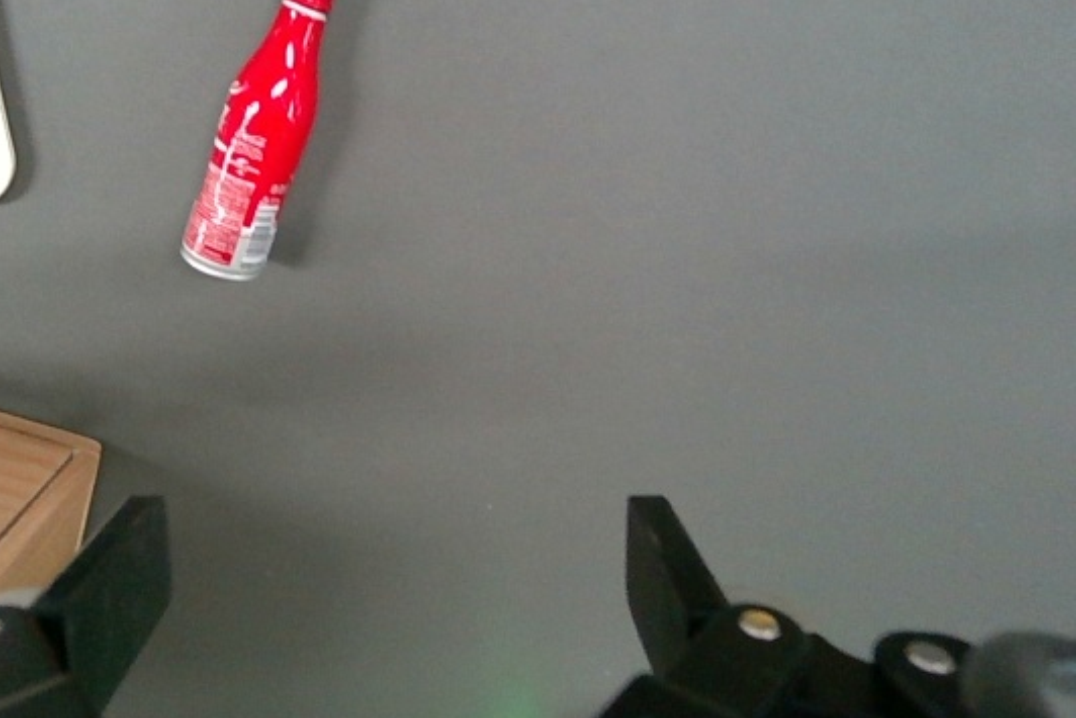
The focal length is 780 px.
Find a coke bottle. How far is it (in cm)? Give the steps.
Location: (263, 126)
Edges: (224, 112), (306, 139)
Apparent size = √((306 - 224)² + (139 - 112)²) = 86 px
Actual size ≈ 5.0 cm
Distance from the camera = focal length × actual size / apparent size = 780 × 5.0 / 86 = 45.3 cm
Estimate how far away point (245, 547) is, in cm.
58.3
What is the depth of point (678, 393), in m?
0.54
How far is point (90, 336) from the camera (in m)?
0.54
